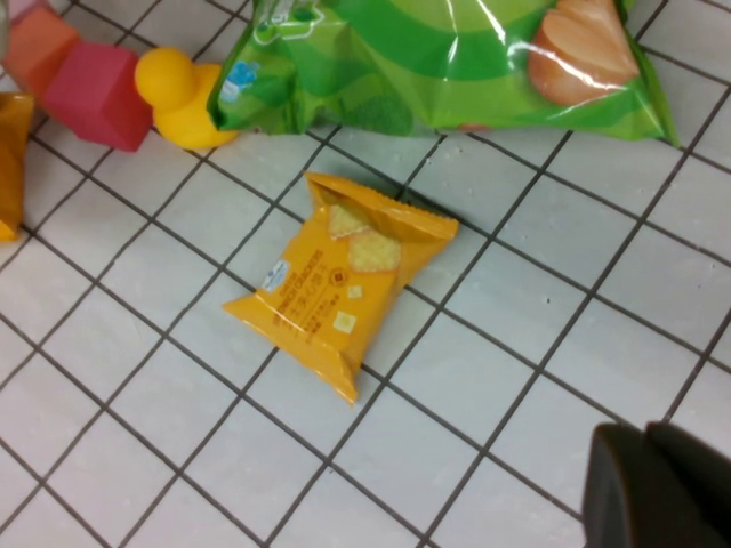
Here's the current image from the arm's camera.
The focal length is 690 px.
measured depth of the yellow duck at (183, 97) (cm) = 32.7
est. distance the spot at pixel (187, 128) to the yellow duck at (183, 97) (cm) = 1.4
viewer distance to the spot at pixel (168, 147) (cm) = 34.8
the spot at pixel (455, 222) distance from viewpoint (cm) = 28.7
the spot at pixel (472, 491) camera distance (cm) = 26.0
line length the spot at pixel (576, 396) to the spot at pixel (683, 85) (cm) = 15.3
